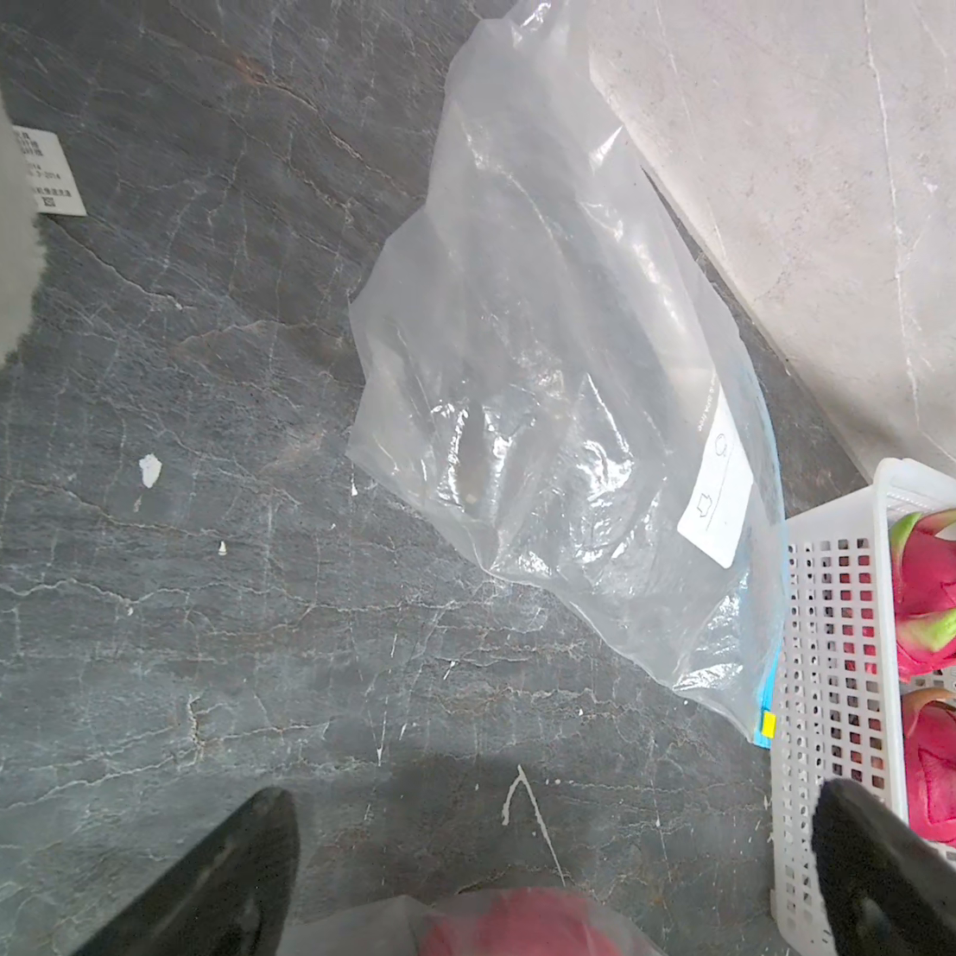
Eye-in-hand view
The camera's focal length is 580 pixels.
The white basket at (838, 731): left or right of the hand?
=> right
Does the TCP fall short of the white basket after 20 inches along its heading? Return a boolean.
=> false
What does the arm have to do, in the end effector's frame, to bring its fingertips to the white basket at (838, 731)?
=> 7.4 inches right, 8.5 inches down and 8.5 inches forward
